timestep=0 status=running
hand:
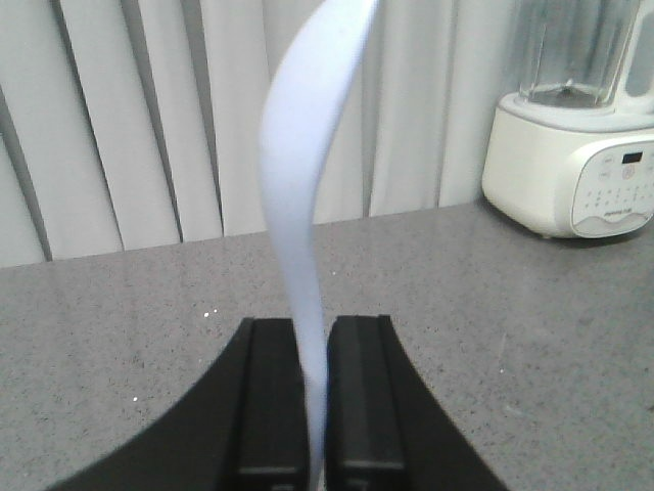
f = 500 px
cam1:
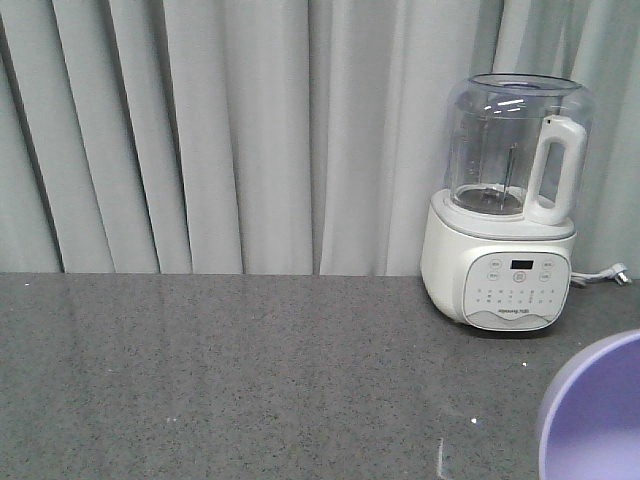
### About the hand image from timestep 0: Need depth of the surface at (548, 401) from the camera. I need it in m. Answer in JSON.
{"estimate_m": 0.479}

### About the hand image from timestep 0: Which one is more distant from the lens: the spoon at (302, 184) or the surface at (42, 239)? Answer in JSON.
{"estimate": "surface at (42, 239)"}

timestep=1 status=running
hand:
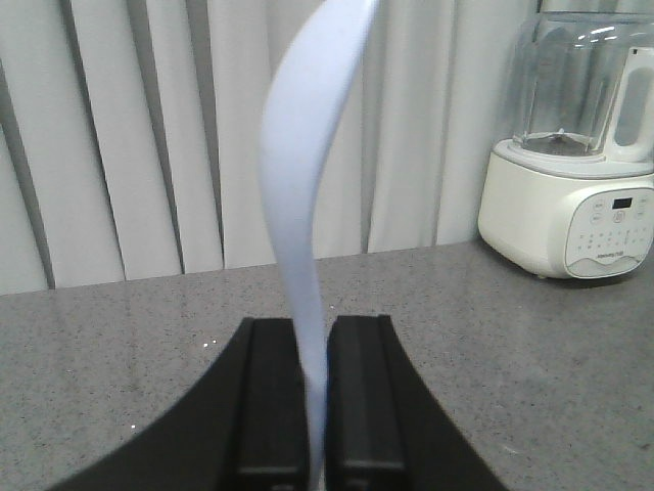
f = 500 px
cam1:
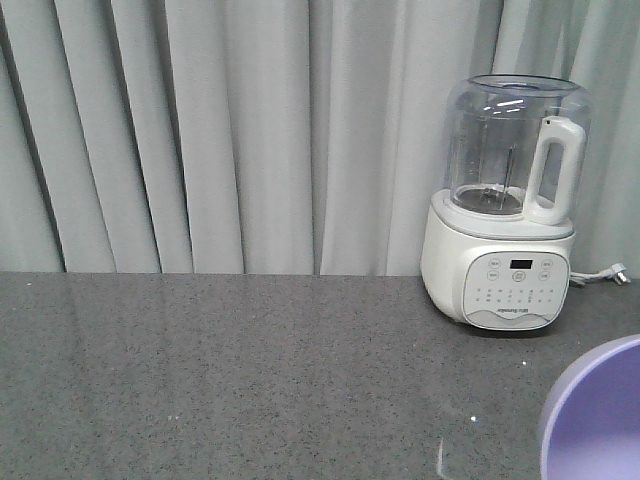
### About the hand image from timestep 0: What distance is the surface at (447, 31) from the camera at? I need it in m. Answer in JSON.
{"estimate_m": 0.741}

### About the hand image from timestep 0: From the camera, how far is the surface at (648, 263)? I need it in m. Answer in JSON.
{"estimate_m": 0.680}

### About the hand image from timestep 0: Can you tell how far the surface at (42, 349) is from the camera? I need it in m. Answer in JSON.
{"estimate_m": 0.557}

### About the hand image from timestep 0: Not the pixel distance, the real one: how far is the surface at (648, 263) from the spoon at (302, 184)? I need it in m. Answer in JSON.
{"estimate_m": 0.750}

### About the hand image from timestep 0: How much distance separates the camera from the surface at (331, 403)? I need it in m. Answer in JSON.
{"estimate_m": 0.088}

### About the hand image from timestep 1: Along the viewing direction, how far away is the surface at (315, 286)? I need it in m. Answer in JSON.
{"estimate_m": 0.094}

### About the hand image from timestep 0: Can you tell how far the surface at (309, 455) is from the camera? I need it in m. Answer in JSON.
{"estimate_m": 0.075}

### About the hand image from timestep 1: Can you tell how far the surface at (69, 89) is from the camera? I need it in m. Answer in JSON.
{"estimate_m": 0.634}

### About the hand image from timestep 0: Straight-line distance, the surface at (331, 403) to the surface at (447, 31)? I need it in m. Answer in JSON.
{"estimate_m": 0.749}

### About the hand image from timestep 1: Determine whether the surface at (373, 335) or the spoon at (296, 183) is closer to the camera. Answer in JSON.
{"estimate": "spoon at (296, 183)"}

